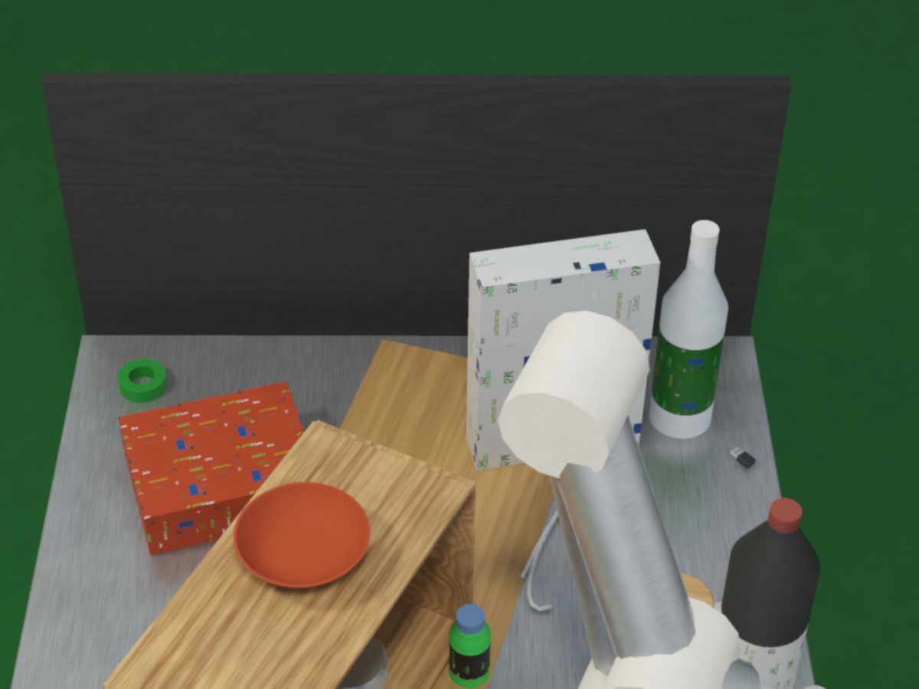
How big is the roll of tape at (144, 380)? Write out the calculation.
Actual size ≈ 5.8 cm
Endpoints: (119, 384), (166, 377)
Size in the image = √((166 − 119)² + (384 − 377)²) = 48 px
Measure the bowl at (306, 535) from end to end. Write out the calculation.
Actual size ≈ 13.0 cm
Endpoints: (233, 535), (369, 535)
Size in the image = 369 − 233 = 136 px
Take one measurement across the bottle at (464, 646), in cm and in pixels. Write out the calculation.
Actual size ≈ 4.3 cm
Endpoints: (449, 646), (490, 646)
Size in the image = 490 − 449 = 41 px
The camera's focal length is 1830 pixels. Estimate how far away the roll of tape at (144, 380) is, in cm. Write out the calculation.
Depth = focal length × actual size / size in the image = 1830 × 5.8 / 48 = 221.1 cm
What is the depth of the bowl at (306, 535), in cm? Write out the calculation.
Depth = focal length × actual size / size in the image = 1830 × 13.0 / 136 = 174.9 cm
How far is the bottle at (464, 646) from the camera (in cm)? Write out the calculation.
Depth = focal length × actual size / size in the image = 1830 × 4.3 / 41 = 191.9 cm
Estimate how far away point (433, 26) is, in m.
4.106
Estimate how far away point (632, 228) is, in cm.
230.4
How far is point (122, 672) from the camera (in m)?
1.674
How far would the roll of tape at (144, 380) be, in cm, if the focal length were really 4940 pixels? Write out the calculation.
Depth = focal length × actual size / size in the image = 4940 × 5.8 / 48 = 596.9 cm
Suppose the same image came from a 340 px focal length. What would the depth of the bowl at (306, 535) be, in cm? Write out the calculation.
Depth = focal length × actual size / size in the image = 340 × 13.0 / 136 = 32.5 cm
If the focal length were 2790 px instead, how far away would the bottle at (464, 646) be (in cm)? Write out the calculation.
Depth = focal length × actual size / size in the image = 2790 × 4.3 / 41 = 292.6 cm
